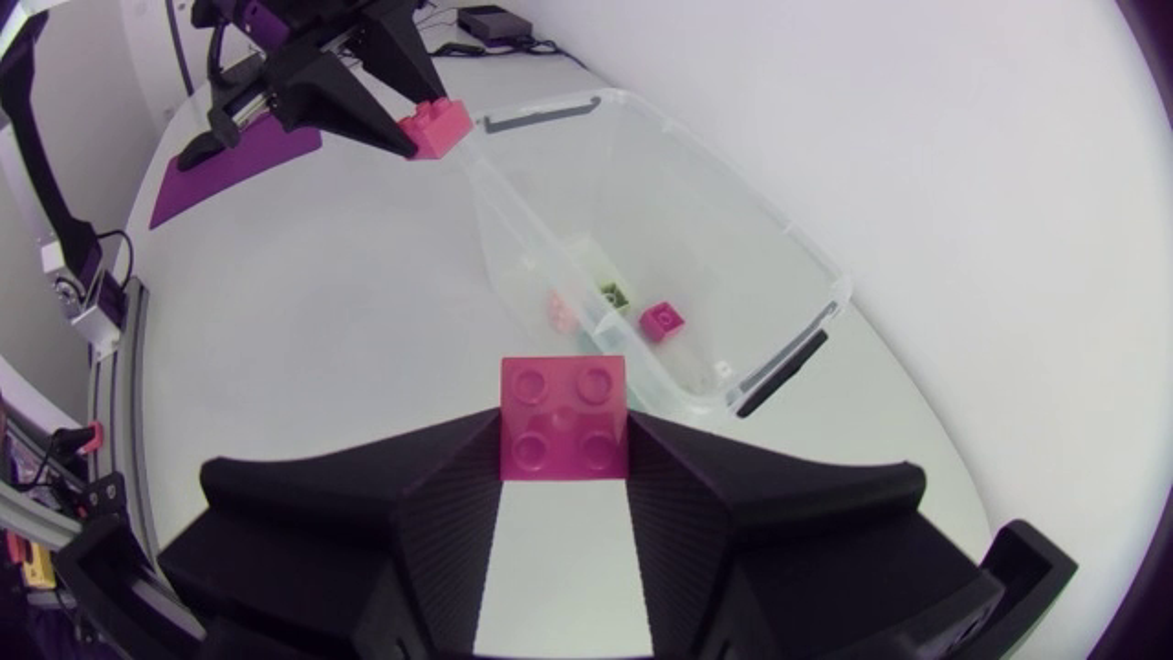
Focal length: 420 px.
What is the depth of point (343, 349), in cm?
35.9
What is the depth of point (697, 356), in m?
0.406
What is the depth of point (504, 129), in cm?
32.4
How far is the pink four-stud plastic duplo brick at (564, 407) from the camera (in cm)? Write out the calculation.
Actual span: about 3.1 cm
Opposite edges: (564, 358), (564, 479)
Span in the image = 479 - 358 = 121 px
Distance = focal length * actual span / span in the image = 420 * 3.1 / 121 = 10.8 cm
